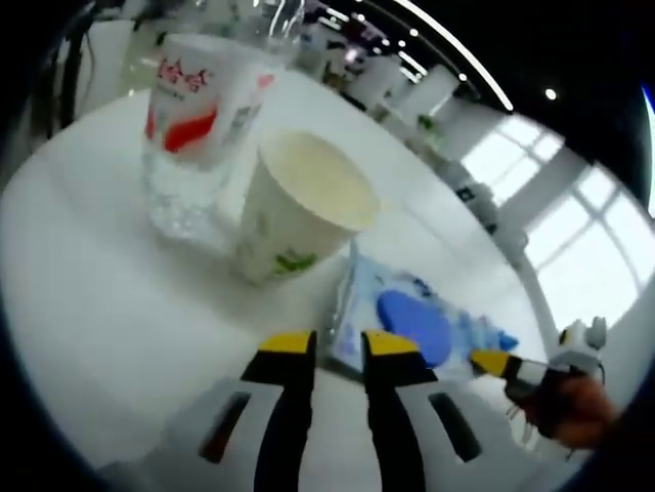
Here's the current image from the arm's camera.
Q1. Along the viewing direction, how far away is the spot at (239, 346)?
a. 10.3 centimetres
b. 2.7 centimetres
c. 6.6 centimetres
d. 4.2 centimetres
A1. a.

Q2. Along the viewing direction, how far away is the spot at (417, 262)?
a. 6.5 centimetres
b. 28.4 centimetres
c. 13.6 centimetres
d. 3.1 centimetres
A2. b.

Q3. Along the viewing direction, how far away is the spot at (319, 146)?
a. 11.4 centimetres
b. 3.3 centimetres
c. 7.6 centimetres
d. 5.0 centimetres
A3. a.

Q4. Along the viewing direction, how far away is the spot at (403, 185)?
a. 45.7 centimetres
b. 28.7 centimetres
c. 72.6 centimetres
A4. a.

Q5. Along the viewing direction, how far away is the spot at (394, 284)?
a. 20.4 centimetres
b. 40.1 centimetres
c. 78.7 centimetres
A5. a.

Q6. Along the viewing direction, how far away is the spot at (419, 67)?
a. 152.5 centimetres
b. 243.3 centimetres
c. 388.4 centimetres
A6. c.

